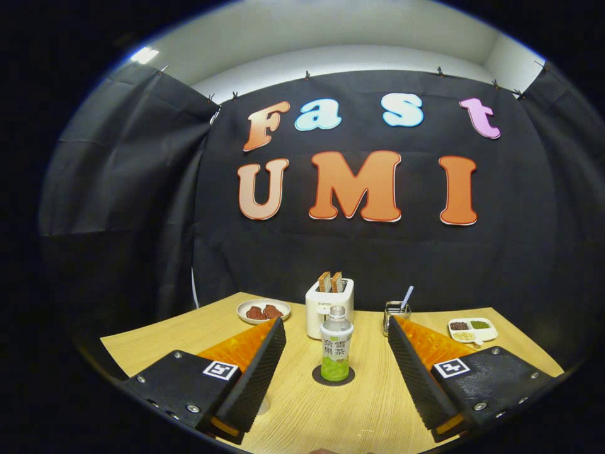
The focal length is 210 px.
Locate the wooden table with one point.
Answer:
(319, 410)

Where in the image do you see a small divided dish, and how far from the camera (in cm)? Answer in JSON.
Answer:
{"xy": [472, 329], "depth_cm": 37.0}

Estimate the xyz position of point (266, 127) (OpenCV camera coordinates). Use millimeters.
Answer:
(-207, -596, 957)

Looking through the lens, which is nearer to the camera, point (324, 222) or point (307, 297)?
point (307, 297)

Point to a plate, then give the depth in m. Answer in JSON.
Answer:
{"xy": [263, 311], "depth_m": 0.642}

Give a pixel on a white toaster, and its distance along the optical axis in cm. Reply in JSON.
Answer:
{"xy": [324, 305], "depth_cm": 47.2}

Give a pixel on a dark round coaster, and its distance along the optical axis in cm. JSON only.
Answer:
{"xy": [333, 383], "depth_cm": 27.5}

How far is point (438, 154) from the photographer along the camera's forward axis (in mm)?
614

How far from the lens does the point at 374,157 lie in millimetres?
708

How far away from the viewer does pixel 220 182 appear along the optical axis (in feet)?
3.370

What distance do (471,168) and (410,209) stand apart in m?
0.330

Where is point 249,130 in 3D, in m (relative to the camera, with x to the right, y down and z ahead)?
(-0.312, -0.605, 1.007)

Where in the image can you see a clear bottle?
(336,345)

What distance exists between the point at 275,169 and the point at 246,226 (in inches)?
12.60

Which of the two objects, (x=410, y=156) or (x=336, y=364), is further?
(x=410, y=156)

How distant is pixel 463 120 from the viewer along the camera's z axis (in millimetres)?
573

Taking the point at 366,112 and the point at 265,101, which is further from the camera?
the point at 265,101

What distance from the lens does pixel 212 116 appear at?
1.200m

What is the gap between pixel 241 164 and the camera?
0.984m

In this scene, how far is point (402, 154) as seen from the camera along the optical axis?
66.9 cm

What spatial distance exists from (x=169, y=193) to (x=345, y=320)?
1.122 metres

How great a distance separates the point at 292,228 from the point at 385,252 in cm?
37.1

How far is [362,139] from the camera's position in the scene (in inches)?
29.08
